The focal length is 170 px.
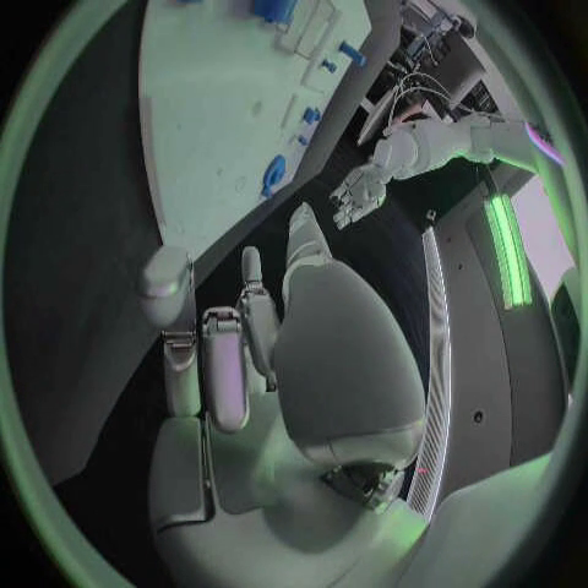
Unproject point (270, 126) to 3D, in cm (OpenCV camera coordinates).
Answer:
(-3.0, -20.2, 19.8)

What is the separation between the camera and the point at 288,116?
0.211 m

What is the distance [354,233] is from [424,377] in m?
1.335

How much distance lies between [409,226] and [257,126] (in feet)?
9.063

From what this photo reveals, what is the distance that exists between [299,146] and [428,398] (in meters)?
1.940

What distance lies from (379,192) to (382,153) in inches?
2.96

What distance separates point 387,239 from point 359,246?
0.586m

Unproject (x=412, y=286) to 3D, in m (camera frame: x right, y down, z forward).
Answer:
(1.371, -0.072, 1.549)

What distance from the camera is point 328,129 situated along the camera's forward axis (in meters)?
0.409

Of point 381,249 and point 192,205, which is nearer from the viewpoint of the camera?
point 192,205

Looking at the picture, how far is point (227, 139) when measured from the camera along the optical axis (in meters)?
0.154

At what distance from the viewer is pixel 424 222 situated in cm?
212.1

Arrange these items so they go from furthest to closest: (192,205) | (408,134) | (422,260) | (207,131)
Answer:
(422,260)
(408,134)
(192,205)
(207,131)

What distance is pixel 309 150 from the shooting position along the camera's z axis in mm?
410

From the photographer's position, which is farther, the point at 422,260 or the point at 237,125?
the point at 422,260

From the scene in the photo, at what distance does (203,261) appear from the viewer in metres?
0.308

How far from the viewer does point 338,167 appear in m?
1.532

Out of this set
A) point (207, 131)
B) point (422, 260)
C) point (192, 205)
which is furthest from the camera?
point (422, 260)

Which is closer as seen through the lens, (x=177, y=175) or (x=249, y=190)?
(x=177, y=175)

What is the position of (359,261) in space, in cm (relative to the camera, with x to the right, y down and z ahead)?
(54.6, -20.4, 121.4)

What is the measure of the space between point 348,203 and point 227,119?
300 millimetres

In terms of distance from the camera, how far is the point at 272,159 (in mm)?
275

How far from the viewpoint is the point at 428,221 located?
205.4cm
